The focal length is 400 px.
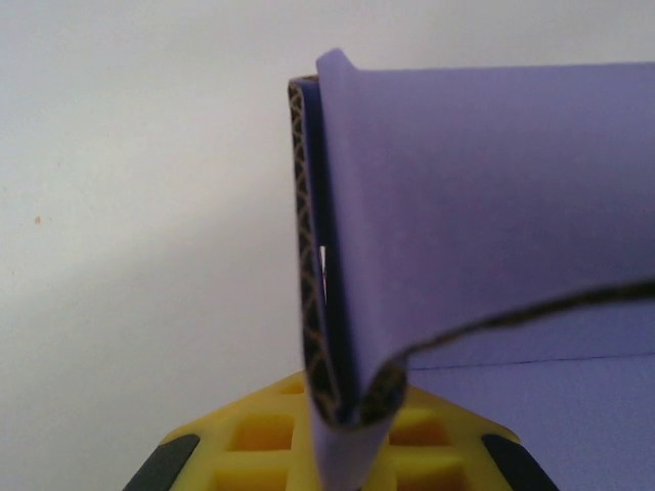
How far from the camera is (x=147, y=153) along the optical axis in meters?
0.206

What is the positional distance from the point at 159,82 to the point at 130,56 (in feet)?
0.134

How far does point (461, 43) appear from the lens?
0.961 ft

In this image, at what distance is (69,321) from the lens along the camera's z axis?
147mm

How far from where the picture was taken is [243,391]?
0.440 feet

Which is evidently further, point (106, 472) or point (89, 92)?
point (89, 92)

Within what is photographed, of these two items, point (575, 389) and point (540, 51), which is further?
point (540, 51)

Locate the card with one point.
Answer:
[481, 205]

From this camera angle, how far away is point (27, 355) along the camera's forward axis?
0.456 feet

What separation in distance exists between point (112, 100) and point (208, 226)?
0.121 m

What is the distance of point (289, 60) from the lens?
269 mm

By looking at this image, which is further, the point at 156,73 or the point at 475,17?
the point at 475,17

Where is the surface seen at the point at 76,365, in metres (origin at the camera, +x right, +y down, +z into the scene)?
(-0.086, 0.042, 0.137)

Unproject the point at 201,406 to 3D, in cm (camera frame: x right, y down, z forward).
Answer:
(-4.0, 5.3, 13.1)

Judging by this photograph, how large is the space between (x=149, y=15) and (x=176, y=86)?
4.20 inches

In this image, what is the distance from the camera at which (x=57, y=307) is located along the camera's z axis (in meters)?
0.151

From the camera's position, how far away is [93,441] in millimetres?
123
